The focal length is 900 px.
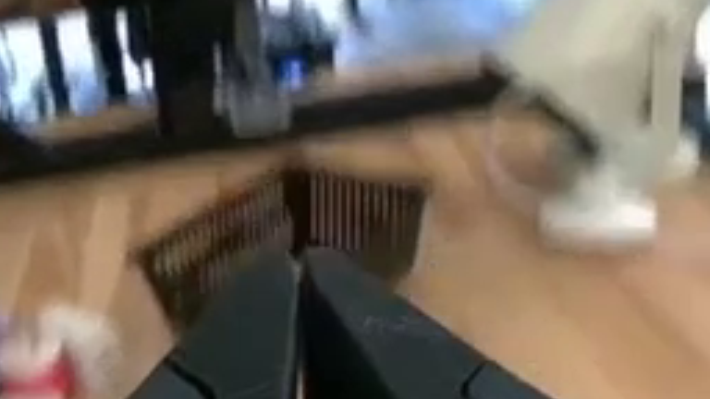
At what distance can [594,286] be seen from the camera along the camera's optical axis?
0.53 m

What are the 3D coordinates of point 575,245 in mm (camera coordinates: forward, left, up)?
(572, -130, -27)

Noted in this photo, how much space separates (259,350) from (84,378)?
0.41m

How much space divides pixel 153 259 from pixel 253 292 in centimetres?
43.4

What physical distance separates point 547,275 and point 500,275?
2.6 centimetres

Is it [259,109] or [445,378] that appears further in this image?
[259,109]

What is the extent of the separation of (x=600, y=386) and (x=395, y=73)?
0.49 metres

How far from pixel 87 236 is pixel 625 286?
364 millimetres

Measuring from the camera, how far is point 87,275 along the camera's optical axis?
0.59 metres

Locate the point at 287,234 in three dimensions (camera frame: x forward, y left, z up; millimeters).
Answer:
(596, 46, -22)

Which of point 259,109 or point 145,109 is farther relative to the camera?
point 145,109

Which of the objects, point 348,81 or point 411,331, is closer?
point 411,331

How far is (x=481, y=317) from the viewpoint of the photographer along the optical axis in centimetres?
51.5

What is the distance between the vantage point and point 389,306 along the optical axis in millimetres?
89

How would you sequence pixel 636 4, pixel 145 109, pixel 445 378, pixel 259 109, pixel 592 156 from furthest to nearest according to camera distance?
pixel 145 109
pixel 259 109
pixel 592 156
pixel 636 4
pixel 445 378

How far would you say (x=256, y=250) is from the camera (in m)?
0.57

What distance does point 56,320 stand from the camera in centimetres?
47.4

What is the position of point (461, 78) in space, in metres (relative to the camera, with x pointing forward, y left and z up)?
(0.836, -0.093, 0.110)

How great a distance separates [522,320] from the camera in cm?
51.0

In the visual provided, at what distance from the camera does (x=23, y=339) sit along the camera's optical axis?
46.0 cm

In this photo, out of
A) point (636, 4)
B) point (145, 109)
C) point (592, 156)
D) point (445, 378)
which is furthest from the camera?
point (145, 109)

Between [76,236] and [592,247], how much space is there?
35.4cm

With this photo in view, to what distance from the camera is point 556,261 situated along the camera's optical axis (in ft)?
1.85
